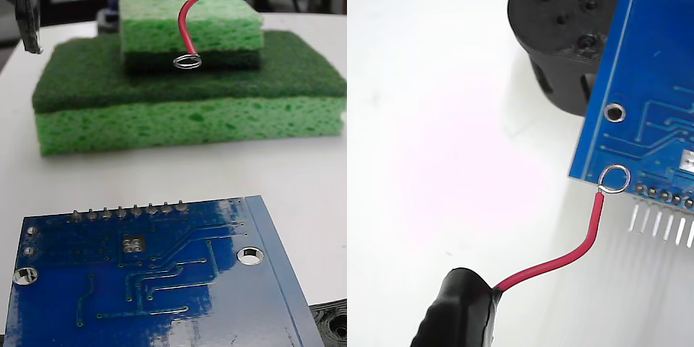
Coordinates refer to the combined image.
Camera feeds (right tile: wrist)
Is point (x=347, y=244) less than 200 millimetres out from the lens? no
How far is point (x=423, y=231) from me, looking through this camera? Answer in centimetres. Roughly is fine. roughly 30 centimetres
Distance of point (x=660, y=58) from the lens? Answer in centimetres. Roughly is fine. roughly 21 centimetres
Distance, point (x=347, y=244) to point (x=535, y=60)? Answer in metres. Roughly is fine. roughly 0.17 metres
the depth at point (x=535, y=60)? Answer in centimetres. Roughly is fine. roughly 25 centimetres
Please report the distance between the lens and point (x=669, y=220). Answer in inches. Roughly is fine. roughly 11 inches
